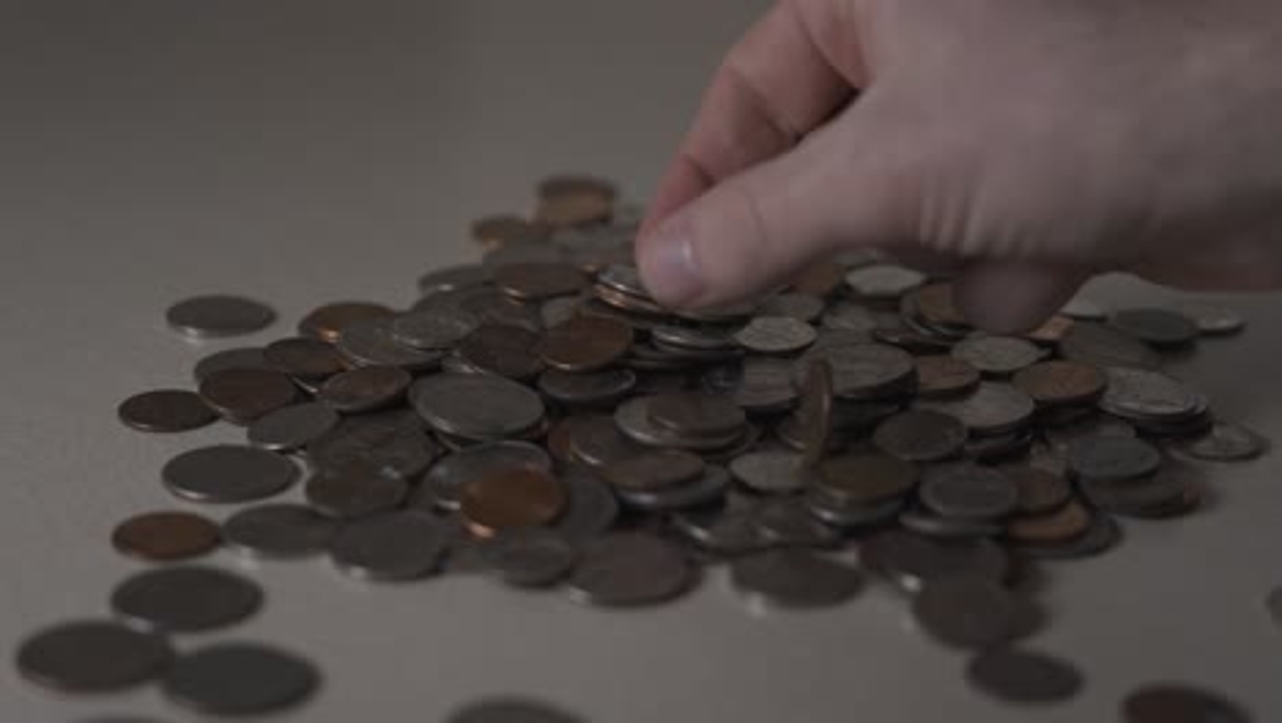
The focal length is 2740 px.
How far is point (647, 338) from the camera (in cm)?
53.2
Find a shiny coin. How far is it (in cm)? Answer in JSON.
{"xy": [91, 658], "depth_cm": 43.6}
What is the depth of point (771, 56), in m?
0.547
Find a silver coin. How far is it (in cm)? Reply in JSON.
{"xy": [184, 598], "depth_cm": 45.1}
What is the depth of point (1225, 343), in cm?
56.8
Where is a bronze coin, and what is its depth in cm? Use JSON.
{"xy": [165, 535], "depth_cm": 47.1}
